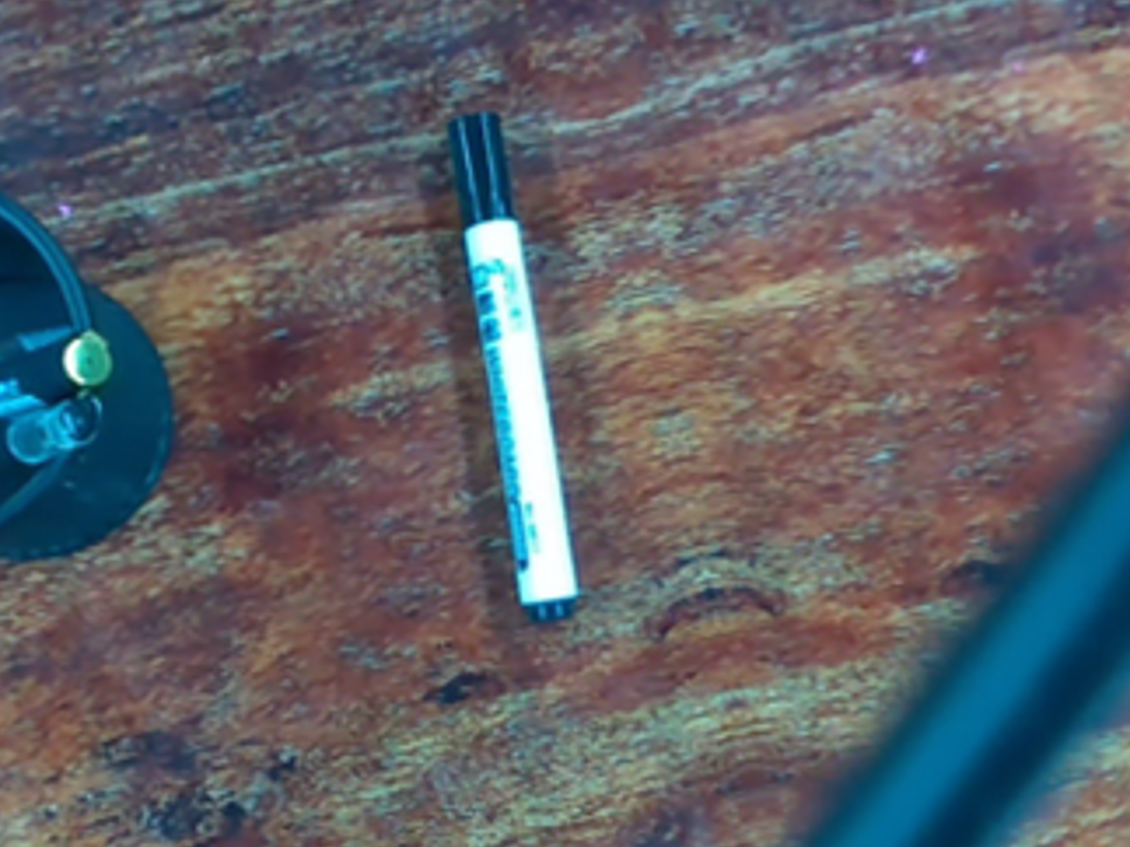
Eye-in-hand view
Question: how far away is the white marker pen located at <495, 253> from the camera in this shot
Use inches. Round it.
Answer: approximately 18 inches

